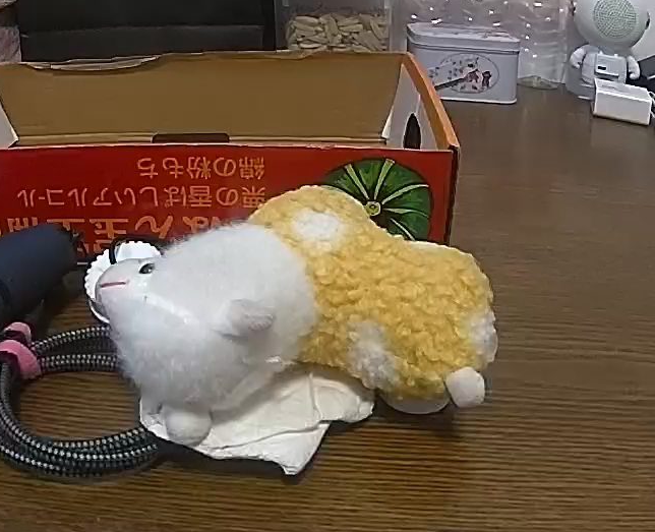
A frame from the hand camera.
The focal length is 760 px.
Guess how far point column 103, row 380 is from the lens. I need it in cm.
About 29.4 cm.
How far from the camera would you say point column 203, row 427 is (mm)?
About 233 mm.
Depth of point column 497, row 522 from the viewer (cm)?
About 23.4 cm.
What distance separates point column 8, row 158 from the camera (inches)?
About 13.5 in.
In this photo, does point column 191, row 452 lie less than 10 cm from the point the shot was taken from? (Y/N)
N.
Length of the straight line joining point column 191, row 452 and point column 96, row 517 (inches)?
About 1.7 in.
